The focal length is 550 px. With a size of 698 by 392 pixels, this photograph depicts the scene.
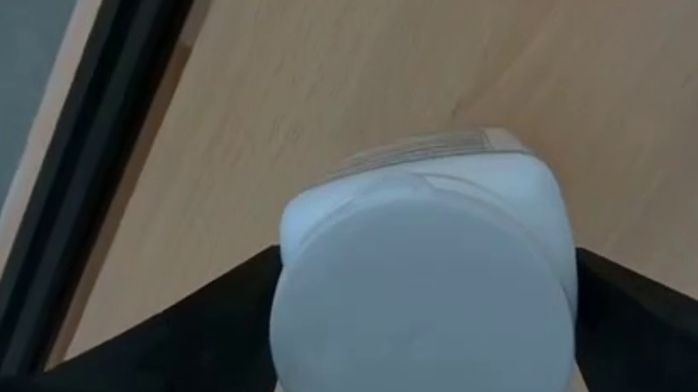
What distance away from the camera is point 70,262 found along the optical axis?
20.0 centimetres

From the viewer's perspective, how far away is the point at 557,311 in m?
0.068

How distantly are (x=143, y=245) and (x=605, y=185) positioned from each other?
131mm

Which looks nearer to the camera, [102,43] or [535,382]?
[535,382]

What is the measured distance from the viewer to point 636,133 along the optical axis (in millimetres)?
134

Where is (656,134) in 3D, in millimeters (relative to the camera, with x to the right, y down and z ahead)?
(78, -15, 133)

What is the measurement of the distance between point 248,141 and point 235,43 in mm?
27

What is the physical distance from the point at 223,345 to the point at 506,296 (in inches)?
1.45

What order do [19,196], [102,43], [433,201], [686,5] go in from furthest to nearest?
[19,196] → [102,43] → [686,5] → [433,201]

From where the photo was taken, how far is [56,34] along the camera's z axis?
1.123 metres

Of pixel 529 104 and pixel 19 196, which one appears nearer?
pixel 529 104

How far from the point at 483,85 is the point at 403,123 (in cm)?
2.3

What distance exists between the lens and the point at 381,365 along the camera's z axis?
0.073m

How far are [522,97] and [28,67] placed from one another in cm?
125.3

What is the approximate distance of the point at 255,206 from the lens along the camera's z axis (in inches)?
6.21

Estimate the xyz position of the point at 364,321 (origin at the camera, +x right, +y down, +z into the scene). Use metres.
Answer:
(0.002, 0.016, 0.072)

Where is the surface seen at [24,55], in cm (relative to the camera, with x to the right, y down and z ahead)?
(-65.6, -28.7, 114.7)

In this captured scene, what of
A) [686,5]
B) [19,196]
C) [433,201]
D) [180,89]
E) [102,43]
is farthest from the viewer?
[19,196]

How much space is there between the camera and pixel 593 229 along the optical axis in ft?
0.464

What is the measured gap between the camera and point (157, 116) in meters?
0.173

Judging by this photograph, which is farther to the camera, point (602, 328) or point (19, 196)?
point (19, 196)

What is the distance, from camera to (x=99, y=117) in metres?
0.183

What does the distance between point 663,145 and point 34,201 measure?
0.653 feet
